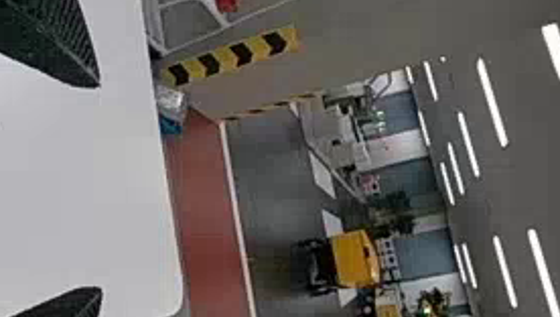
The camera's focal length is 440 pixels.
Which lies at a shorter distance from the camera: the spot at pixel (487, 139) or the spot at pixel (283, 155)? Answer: the spot at pixel (283, 155)
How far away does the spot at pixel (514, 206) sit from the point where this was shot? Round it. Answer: about 6.4 meters
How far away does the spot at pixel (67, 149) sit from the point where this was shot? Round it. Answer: about 0.4 meters
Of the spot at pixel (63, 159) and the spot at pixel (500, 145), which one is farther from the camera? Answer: the spot at pixel (500, 145)
